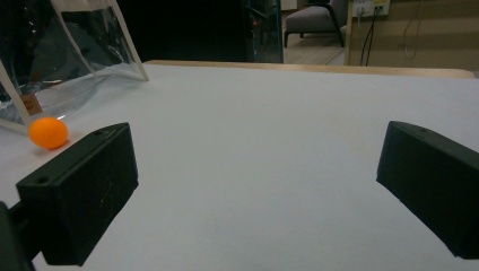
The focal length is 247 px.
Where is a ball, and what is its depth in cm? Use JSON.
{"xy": [48, 132], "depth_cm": 30.3}
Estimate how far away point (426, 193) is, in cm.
7.0
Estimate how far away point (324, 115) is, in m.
0.288
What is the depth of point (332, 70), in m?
0.464
